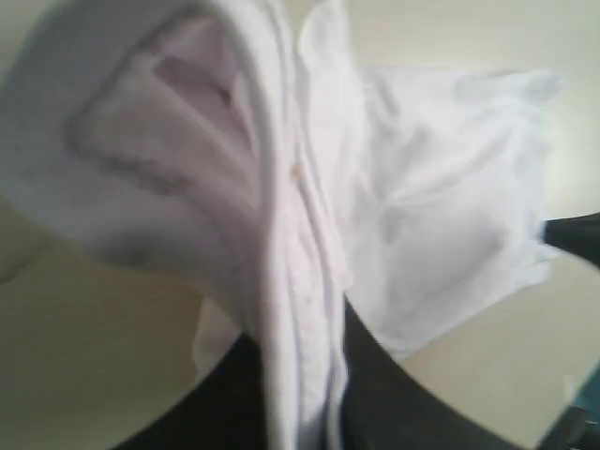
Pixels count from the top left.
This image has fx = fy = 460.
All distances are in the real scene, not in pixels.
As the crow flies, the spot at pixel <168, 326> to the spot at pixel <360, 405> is 7.2 in.
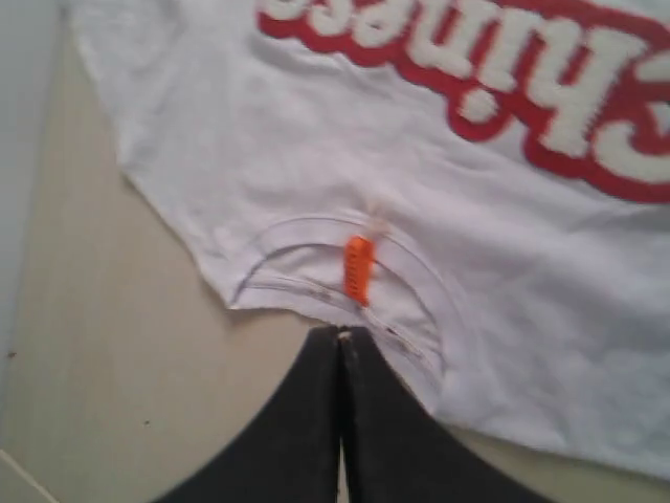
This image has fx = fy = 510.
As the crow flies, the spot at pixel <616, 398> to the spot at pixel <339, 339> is 9.4 in.
